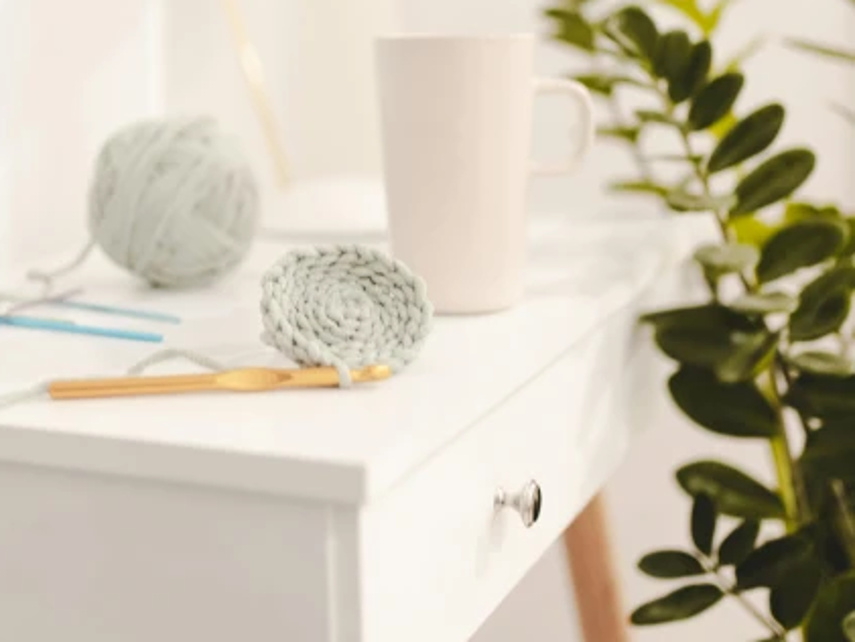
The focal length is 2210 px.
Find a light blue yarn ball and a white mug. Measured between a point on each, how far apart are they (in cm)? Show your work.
Light blue yarn ball: pixel (173, 202), depth ≈ 109.4 cm
White mug: pixel (466, 161), depth ≈ 107.1 cm
Gap across the image ≈ 14.5 cm
Depth gap = 109.4 − 107.1 = 2.3 cm
Straight-line distance = √(gap across the image² + depth gap²) = √(14.5² + 2.3²) = 14.7 cm
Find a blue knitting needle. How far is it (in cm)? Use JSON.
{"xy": [29, 322], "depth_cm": 104.9}
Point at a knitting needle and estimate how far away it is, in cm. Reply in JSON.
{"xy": [212, 380], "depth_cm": 91.7}
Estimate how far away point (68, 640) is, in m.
0.893
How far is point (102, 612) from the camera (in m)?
0.886
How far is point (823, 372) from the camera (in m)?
1.197
